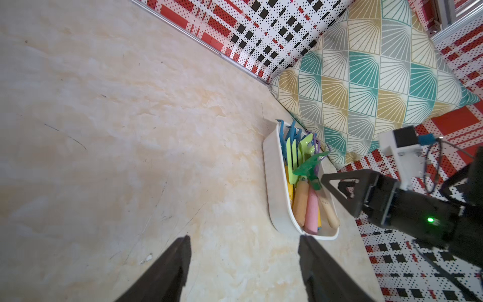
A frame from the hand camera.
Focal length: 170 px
- How far to go forward till I'm level with the white storage box @ 284,221? A rough figure will do.
- Around 16 cm
- Looking at the image, is the white storage box @ 284,221 situated on the gripper's left or right?
- Right
